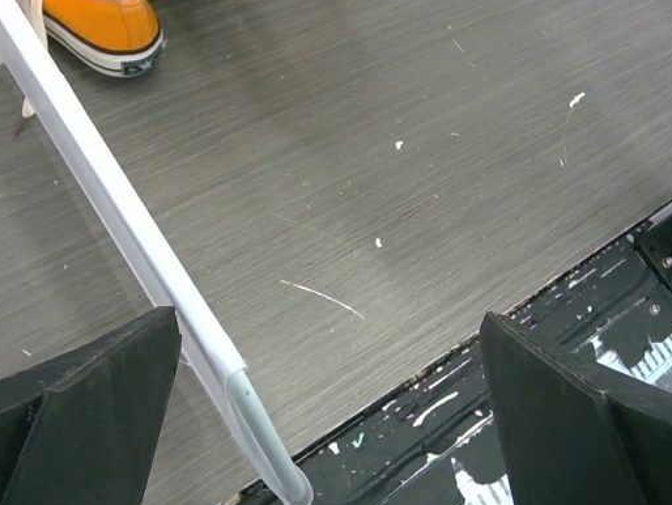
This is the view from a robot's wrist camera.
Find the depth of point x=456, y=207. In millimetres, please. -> 497 mm
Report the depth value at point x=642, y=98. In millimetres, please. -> 608 mm
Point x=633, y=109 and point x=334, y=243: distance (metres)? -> 0.413 m
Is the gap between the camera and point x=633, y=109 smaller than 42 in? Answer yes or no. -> yes
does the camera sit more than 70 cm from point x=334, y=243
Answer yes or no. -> no
